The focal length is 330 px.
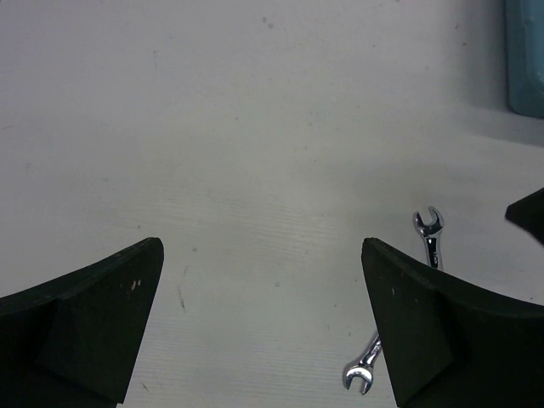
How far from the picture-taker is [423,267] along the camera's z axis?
0.10 m

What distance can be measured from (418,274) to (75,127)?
37.4 centimetres

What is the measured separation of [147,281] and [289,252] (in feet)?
0.75

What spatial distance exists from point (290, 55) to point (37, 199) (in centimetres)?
31.9

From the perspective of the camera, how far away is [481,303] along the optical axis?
7.3 cm

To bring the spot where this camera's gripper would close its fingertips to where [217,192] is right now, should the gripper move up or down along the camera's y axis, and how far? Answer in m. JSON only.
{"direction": "up", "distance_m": 0.033}

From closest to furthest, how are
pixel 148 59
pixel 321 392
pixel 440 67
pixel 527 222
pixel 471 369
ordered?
pixel 471 369 → pixel 527 222 → pixel 321 392 → pixel 148 59 → pixel 440 67

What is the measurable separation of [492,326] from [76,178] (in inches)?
14.77

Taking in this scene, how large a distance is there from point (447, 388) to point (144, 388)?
307mm

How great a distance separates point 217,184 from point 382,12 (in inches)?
12.41

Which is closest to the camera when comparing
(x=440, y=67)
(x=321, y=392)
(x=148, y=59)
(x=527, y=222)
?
(x=527, y=222)

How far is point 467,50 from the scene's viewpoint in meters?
0.43

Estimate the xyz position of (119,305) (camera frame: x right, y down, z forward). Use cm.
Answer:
(-5.1, 3.2, 10.9)

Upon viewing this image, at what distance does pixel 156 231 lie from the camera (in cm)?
33.9

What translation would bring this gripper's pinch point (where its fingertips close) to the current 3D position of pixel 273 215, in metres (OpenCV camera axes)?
(0.005, -0.009, 0.207)

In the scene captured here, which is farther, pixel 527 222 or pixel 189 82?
pixel 189 82

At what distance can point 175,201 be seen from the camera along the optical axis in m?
0.35

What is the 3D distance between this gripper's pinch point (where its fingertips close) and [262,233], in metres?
0.20

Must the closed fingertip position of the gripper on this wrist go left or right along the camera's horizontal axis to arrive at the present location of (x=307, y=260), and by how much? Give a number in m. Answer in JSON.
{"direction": "right", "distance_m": 0.041}

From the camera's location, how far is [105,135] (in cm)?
35.3

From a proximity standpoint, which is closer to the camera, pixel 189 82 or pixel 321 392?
pixel 321 392

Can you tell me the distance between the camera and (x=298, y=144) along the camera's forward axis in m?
0.38

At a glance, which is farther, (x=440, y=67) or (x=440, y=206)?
(x=440, y=67)

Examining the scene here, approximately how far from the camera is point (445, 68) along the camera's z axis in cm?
42.3

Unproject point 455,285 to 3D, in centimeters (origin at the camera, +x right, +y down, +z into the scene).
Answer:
(4.9, 2.1, 8.9)

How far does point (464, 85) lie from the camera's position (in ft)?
1.38

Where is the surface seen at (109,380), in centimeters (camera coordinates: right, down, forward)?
(-5.1, 5.4, 10.2)
